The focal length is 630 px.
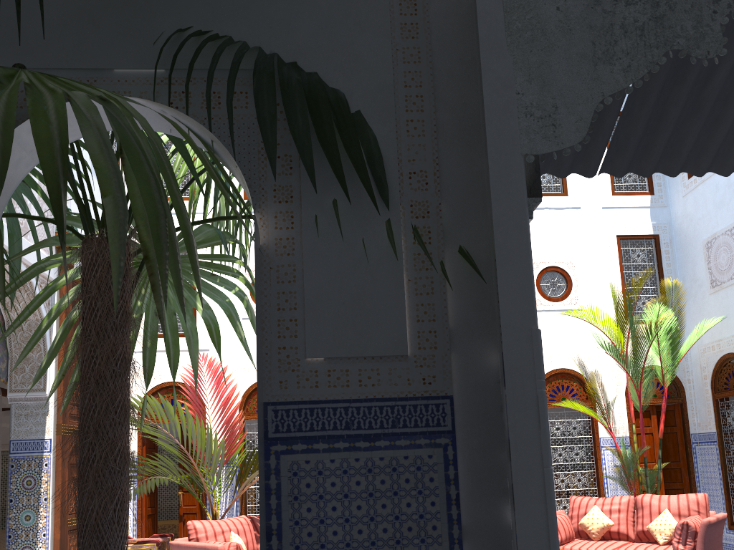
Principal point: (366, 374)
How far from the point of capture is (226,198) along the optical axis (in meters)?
1.51

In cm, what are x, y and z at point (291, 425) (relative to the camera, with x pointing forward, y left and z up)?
(154, 19, -13)

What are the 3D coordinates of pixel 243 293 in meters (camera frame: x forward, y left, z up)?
(2.86, 0.56, 0.37)

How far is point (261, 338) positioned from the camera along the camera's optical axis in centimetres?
154

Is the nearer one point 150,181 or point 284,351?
point 150,181

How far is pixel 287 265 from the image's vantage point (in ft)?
5.24

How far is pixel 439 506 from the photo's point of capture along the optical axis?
1536 mm

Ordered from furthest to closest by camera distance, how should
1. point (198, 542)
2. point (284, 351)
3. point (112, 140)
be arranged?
point (198, 542) > point (112, 140) > point (284, 351)

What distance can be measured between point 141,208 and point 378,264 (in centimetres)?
58

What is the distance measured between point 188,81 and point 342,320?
70cm

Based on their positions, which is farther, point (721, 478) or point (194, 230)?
point (721, 478)

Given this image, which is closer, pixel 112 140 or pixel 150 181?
pixel 150 181

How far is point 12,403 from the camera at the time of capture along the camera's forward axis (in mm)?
4256

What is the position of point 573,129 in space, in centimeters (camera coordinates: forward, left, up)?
(140, -46, 54)

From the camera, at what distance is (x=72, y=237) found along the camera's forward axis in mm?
2445

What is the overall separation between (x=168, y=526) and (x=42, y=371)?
5.26 m

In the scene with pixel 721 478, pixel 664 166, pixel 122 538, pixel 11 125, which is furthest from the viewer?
pixel 721 478

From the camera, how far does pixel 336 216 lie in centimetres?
159

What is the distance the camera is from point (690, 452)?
638cm

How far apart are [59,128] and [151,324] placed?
185 centimetres

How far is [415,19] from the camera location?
1.72 m

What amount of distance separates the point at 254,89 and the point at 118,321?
2.61ft

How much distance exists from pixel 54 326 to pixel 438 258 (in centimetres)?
360
